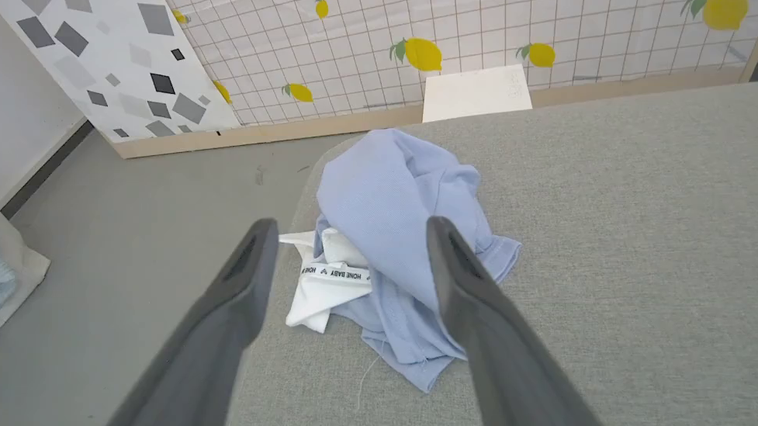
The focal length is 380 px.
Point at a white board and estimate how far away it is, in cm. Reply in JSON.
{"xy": [477, 93], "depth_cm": 83.1}
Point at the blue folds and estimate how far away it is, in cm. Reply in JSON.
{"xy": [384, 194], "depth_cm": 26.6}
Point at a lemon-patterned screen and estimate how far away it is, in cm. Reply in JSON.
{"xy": [462, 6], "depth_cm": 79.3}
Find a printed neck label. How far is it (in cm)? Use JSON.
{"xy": [325, 278], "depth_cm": 30.5}
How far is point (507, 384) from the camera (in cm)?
6.2
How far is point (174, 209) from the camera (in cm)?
111.4
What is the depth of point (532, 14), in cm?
77.8
